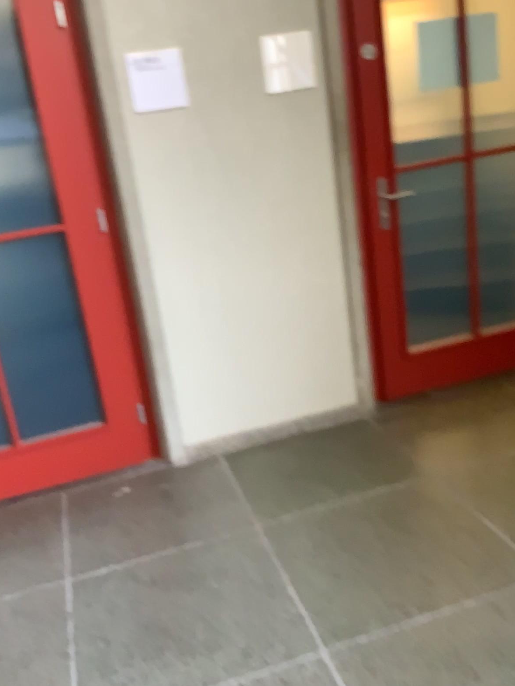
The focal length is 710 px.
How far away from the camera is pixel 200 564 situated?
247cm

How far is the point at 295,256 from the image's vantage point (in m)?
3.08

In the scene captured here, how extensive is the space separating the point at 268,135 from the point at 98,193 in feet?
2.42

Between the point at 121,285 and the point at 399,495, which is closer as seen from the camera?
the point at 399,495

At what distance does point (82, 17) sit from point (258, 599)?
2.16 m

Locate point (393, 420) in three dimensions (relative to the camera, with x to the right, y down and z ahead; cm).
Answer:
(63, 36, 332)

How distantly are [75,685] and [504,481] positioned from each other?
165 cm

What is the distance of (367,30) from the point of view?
2.94 meters

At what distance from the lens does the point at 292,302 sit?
314 centimetres

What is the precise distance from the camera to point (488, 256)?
346 cm

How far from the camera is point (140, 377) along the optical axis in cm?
310

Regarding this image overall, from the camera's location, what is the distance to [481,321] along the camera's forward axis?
354 cm

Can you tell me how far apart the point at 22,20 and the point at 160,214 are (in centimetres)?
86

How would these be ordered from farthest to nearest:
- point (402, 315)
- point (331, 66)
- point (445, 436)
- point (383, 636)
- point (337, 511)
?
point (402, 315)
point (445, 436)
point (331, 66)
point (337, 511)
point (383, 636)

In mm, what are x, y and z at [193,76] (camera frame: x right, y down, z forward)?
(-250, -1041, 2748)

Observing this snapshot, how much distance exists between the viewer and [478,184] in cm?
331

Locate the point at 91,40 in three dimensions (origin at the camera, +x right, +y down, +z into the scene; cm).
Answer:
(-62, -113, 262)

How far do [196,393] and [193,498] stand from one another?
47 cm

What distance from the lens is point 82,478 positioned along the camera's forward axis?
10.2ft

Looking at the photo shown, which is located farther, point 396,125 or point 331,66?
point 396,125

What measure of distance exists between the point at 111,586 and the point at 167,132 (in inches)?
66.8

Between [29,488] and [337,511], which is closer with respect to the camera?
[337,511]

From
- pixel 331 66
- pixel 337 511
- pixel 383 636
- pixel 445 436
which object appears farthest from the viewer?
pixel 445 436
